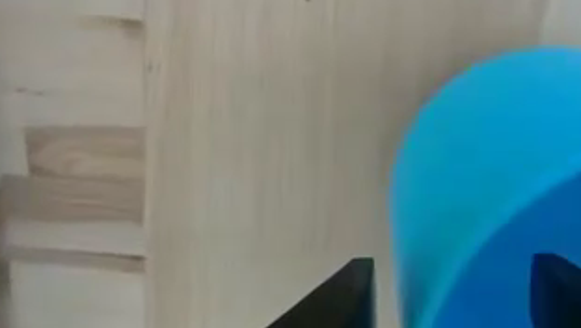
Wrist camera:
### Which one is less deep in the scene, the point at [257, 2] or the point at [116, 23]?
point at [257, 2]

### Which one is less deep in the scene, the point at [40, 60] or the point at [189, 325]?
point at [189, 325]

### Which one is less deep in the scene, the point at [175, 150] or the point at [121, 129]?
point at [175, 150]

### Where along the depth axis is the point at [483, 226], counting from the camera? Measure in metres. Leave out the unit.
0.087

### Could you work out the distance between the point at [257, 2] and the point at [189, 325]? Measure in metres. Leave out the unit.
0.105

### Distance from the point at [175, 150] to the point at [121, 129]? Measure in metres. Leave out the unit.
0.169

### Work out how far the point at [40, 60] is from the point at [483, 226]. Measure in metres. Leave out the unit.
0.294

